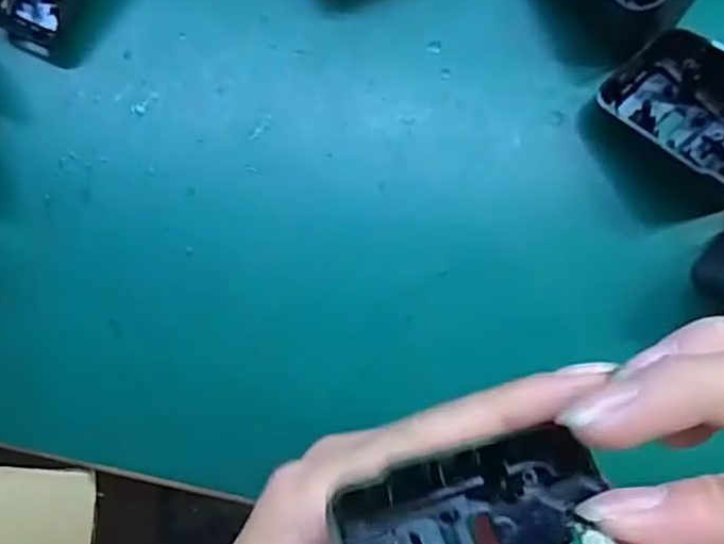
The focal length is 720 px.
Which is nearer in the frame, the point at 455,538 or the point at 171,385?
the point at 455,538

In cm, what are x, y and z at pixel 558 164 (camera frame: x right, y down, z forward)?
(7.8, -4.3, 31.6)

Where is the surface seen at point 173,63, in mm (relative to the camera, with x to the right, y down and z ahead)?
(-85, -93, 320)

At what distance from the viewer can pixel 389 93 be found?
31.8 centimetres

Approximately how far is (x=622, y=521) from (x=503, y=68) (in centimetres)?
21.5

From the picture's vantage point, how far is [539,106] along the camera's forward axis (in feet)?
1.06

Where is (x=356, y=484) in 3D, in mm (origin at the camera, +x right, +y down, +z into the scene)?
(-2, 47, 157)

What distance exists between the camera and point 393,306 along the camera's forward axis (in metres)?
0.31

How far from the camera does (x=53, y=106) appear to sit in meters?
0.32

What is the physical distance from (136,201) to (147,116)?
0.04 meters

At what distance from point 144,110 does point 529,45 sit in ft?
0.55

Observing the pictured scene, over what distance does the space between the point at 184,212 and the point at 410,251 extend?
10.0cm

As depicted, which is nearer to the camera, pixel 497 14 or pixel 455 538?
pixel 455 538

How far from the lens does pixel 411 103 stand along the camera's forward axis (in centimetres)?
31.7

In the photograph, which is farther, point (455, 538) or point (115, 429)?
point (115, 429)

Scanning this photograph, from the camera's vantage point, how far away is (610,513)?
16.0 cm

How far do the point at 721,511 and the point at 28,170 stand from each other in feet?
0.94

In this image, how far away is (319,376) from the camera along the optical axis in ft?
1.01

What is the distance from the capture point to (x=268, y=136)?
317 mm

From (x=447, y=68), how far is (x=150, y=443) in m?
0.21

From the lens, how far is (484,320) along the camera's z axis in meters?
0.30
